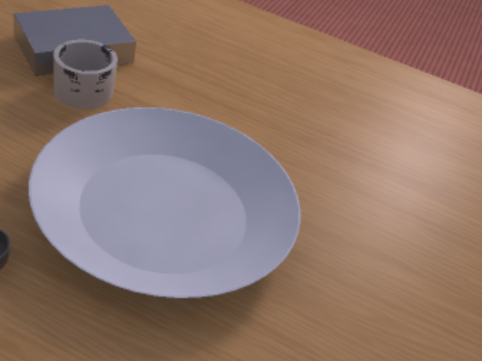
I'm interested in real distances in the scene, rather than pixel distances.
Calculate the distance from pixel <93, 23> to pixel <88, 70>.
6 cm
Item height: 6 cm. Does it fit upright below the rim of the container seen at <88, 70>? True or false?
false
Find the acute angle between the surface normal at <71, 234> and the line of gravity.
29 deg
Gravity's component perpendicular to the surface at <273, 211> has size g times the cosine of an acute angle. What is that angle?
30 deg
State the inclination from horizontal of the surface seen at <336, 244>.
0 deg
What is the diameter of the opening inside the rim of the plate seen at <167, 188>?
19 cm
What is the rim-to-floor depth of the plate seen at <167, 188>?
2 cm
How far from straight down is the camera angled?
50 deg
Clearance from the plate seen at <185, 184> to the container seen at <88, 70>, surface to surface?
3 cm
